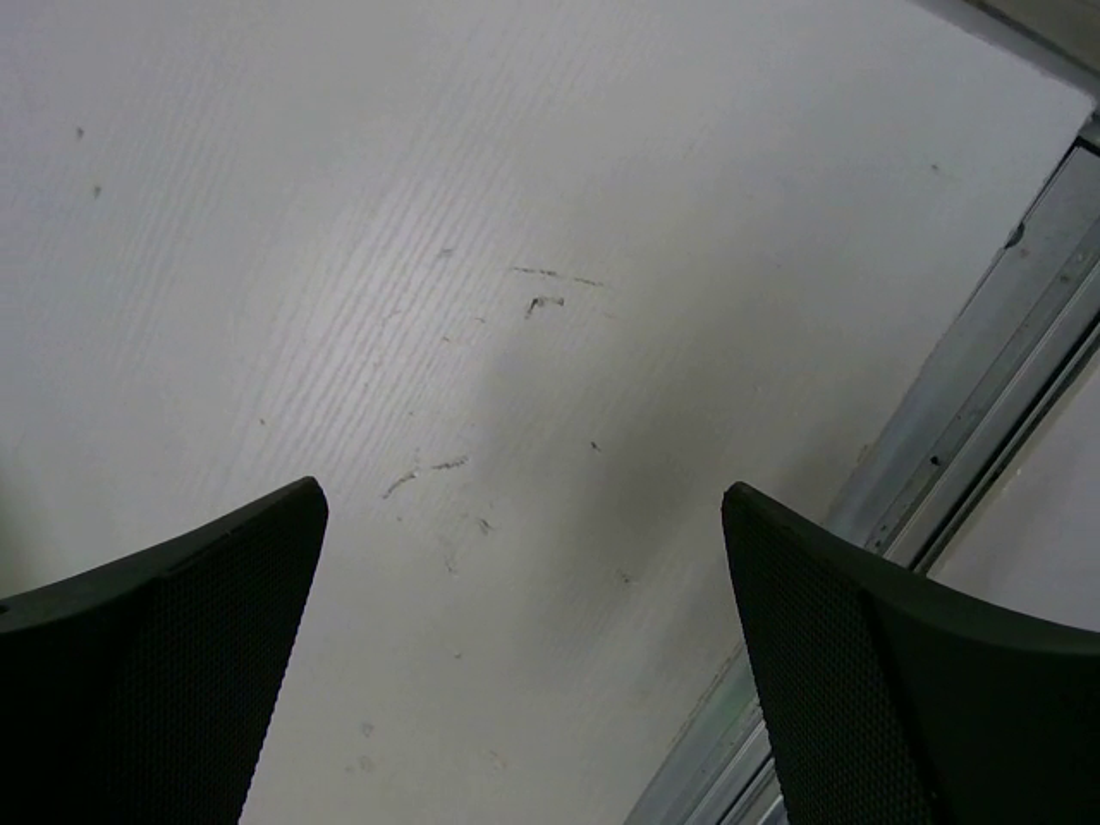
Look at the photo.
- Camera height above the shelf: 24 cm
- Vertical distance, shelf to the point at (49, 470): 0 cm
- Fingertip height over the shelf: 10 cm
